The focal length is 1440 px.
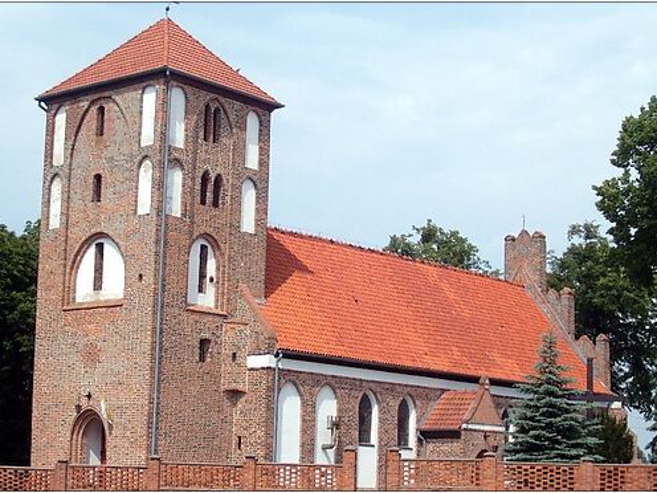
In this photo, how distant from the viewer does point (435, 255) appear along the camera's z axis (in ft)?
197

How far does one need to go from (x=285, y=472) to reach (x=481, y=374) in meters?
12.6

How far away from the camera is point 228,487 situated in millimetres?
29723

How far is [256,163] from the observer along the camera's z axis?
37.2 m

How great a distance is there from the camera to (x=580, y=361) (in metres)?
47.3

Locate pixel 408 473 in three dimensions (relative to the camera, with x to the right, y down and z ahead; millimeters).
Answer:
(1674, 4747, 30197)

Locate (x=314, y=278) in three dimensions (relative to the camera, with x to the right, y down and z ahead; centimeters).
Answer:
(-38, 89, 3947)

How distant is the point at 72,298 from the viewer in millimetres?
36059

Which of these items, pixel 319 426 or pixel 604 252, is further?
pixel 604 252

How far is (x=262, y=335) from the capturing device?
3505 centimetres

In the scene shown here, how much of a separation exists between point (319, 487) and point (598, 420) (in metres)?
12.8

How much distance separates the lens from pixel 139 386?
1331 inches

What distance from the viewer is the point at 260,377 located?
114ft

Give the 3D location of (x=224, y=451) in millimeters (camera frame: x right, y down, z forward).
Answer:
(-2533, 4984, 35174)

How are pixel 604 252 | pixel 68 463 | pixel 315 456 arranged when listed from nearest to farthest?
1. pixel 68 463
2. pixel 315 456
3. pixel 604 252

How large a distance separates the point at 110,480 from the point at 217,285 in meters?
7.72

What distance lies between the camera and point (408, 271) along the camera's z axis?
4420 cm

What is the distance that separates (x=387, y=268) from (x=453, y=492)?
14713 mm

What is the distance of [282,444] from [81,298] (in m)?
6.20

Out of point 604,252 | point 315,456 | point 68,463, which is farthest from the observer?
point 604,252

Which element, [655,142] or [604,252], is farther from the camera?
[604,252]

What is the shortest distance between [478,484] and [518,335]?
55.5 feet

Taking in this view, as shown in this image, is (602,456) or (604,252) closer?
(602,456)
